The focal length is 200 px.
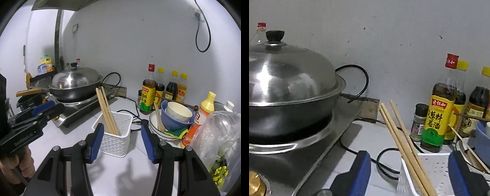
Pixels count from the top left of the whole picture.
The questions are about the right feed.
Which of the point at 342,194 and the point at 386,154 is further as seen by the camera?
the point at 386,154

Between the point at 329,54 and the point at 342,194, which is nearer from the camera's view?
the point at 342,194

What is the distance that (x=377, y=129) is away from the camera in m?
0.610

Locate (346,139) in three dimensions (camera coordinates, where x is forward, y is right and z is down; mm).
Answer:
(533, -64, 112)

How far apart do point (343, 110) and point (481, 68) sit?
0.422m

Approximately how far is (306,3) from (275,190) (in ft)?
1.881

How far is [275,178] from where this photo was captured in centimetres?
25.9

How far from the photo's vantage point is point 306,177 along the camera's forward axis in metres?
0.274

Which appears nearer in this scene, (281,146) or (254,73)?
(254,73)

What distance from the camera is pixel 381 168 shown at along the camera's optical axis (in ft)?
1.353

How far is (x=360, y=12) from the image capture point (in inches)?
22.59

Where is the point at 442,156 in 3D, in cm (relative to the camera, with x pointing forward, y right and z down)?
(30.0, 11.5, 9.5)

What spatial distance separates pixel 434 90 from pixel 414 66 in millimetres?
135

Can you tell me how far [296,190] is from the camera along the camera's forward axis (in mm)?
247

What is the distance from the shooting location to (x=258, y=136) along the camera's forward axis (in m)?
0.301

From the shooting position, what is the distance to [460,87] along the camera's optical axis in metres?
0.524

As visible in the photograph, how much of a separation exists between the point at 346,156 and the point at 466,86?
406 mm
